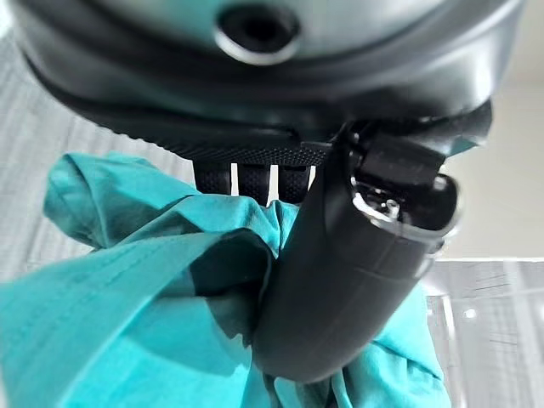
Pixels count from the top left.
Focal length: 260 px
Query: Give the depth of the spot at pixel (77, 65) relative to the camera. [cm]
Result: 5.4 cm.
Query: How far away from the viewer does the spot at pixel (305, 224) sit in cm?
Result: 7.5 cm.
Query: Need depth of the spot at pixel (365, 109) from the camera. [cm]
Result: 6.0 cm.
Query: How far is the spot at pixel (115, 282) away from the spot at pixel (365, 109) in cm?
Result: 8.7 cm.
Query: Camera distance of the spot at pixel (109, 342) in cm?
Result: 6.7 cm.
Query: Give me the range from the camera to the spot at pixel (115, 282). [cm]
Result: 8.1 cm.
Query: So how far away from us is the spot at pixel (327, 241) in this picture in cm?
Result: 6.8 cm.
